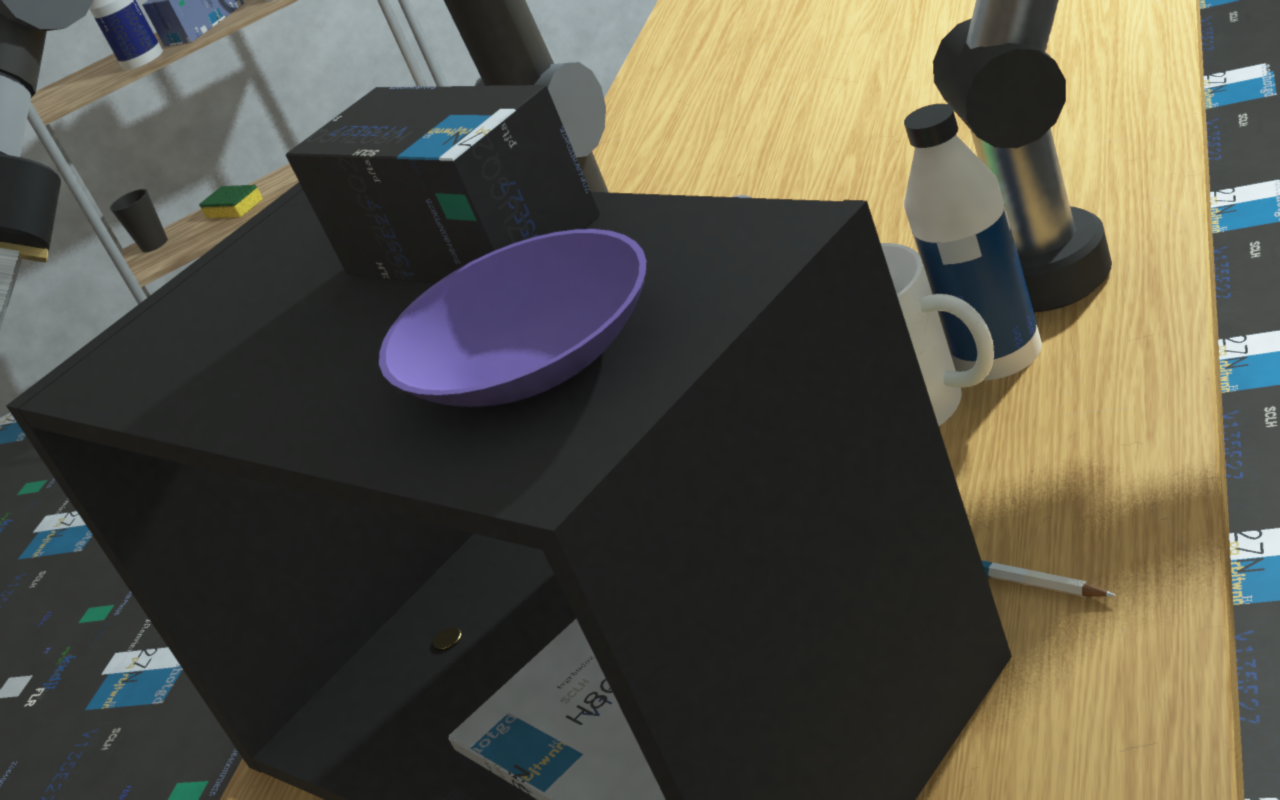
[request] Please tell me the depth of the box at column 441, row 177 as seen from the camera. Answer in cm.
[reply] 74.9 cm
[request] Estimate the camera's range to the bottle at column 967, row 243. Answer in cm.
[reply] 101.3 cm
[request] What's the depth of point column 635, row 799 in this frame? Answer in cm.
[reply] 84.2 cm
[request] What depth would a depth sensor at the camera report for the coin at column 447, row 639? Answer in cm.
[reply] 102.0 cm
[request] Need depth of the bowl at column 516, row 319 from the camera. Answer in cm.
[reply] 73.9 cm
